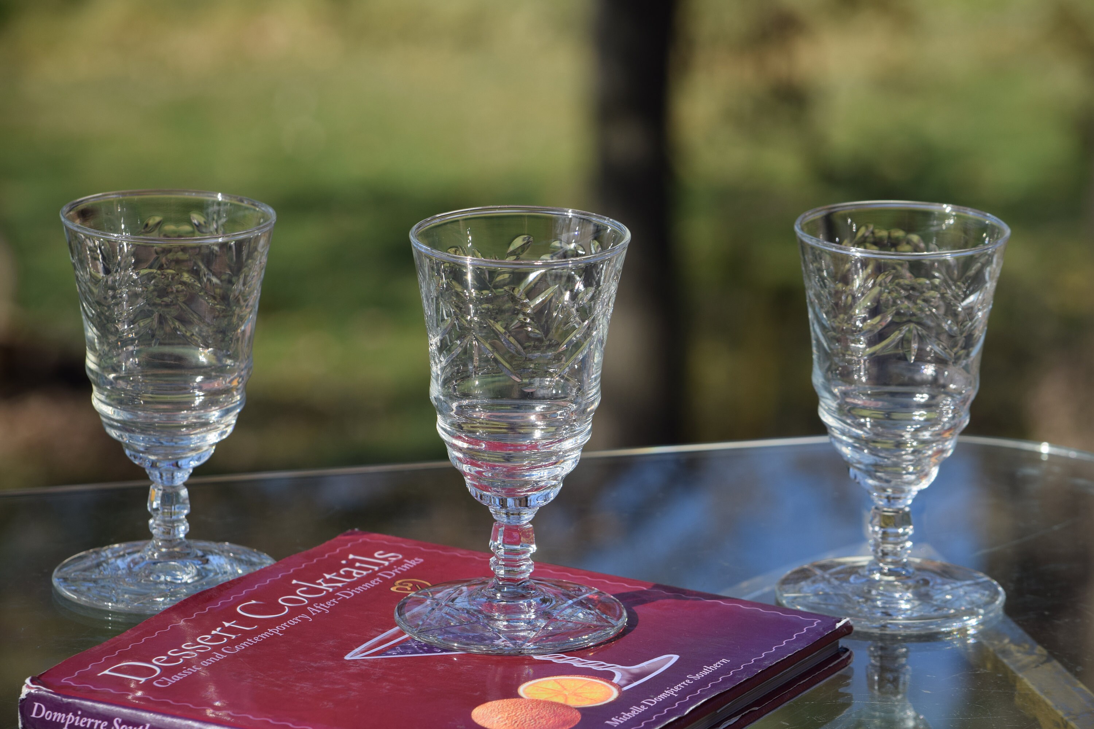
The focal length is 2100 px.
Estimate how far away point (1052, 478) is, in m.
0.868
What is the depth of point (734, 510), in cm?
83.0
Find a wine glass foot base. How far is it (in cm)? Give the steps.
Location: (511, 619)
Edges: (395, 616), (625, 619)
Size in the image = √((625 - 395)² + (619 - 616)²) = 230 px
True size ≈ 7.2 cm
Depth = focal length × true size / size in the image = 2100 × 7.2 / 230 = 65.7 cm
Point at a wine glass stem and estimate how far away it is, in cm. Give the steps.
Location: (169, 513)
Edges: (169, 468), (169, 558)
Size in the image = 558 - 468 = 90 px
True size ≈ 3.2 cm
Depth = focal length × true size / size in the image = 2100 × 3.2 / 90 = 74.7 cm
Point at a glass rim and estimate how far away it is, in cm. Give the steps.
Location: (518, 210)
Edges: (410, 234), (629, 238)
Size in the image = √((629 - 410)² + (238 - 234)²) = 219 px
True size ≈ 6.8 cm
Depth = focal length × true size / size in the image = 2100 × 6.8 / 219 = 65.2 cm
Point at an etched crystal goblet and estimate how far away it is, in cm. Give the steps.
Location: (516, 408)
Edges: (510, 650), (520, 208)
Size in the image = √((520 - 510)² + (650 - 208)²) = 442 px
True size ≈ 13.6 cm
Depth = focal length × true size / size in the image = 2100 × 13.6 / 442 = 64.6 cm
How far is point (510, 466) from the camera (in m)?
0.639
